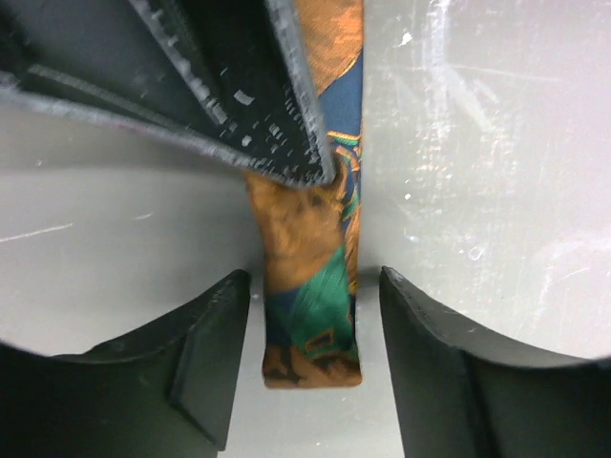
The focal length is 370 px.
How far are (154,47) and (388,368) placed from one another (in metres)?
0.149

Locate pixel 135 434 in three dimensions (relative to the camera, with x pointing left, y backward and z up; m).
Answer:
(0.030, -0.062, -0.035)

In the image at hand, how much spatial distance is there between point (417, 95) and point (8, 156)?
152 millimetres

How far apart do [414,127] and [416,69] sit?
20 mm

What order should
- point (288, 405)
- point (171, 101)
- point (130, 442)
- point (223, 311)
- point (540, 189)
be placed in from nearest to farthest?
point (130, 442), point (171, 101), point (223, 311), point (540, 189), point (288, 405)

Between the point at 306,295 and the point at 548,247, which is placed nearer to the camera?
the point at 306,295

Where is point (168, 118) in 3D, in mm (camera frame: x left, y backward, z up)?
(34, -88, 26)

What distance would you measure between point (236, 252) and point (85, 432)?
0.100 m

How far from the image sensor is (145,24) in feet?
0.238

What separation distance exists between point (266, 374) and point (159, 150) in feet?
0.297

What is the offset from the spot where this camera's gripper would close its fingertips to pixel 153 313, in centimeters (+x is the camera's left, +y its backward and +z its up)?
(6.7, -0.8, -1.6)

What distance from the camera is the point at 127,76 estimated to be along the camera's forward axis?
80 millimetres

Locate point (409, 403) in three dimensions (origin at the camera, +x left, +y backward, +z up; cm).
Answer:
(-2.7, -10.2, -4.8)

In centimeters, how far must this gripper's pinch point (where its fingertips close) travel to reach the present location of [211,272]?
4.1

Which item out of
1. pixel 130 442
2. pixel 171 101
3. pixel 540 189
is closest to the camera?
pixel 130 442

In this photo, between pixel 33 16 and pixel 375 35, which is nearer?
pixel 33 16

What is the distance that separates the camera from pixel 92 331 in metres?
0.160

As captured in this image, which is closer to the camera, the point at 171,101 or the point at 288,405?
the point at 171,101

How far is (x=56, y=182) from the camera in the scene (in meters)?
0.141

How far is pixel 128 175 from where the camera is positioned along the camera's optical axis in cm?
14.0

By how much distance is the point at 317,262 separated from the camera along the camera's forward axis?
0.391 ft

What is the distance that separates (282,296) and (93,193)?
84 millimetres

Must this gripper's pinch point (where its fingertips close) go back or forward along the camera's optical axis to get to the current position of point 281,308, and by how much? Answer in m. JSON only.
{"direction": "back", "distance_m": 0.023}

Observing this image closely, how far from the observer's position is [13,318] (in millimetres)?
158

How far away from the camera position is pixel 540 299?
15.5 cm

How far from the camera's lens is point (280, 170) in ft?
0.343

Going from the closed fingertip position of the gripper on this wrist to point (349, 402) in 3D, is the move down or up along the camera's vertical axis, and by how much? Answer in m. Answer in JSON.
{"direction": "down", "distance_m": 0.060}
